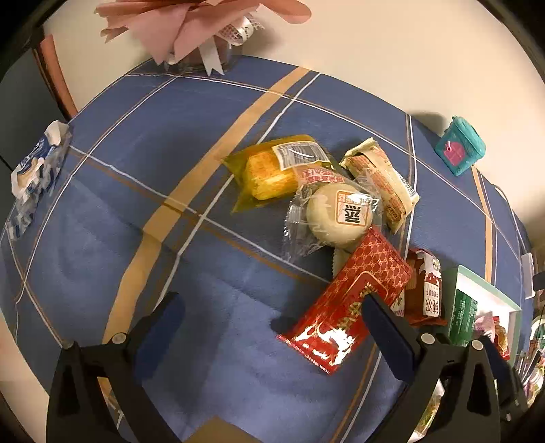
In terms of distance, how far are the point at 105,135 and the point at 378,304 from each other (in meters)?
0.386

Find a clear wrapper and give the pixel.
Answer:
(337, 214)

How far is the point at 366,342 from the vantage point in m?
0.155

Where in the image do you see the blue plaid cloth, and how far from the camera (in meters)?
(136,211), 0.178 meters

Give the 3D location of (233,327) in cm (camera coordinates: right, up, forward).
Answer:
(-3.0, -7.4, 15.2)

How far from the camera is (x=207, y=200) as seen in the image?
191 mm

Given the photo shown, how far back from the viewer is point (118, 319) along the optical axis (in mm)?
140

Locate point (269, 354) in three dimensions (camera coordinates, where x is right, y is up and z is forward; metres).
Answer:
(-0.001, -0.096, 0.147)

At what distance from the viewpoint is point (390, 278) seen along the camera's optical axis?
0.146 metres

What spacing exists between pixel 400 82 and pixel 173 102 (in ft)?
1.339

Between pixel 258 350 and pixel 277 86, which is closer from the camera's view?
pixel 258 350

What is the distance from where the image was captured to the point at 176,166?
0.665 ft

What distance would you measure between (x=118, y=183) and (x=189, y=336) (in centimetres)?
18.4

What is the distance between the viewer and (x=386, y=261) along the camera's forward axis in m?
0.148

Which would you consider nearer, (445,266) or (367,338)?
(367,338)

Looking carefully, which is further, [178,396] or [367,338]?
[367,338]

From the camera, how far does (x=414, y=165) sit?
0.241 m

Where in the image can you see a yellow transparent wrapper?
(272, 170)

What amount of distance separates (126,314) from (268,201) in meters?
0.168

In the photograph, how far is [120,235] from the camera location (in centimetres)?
16.8
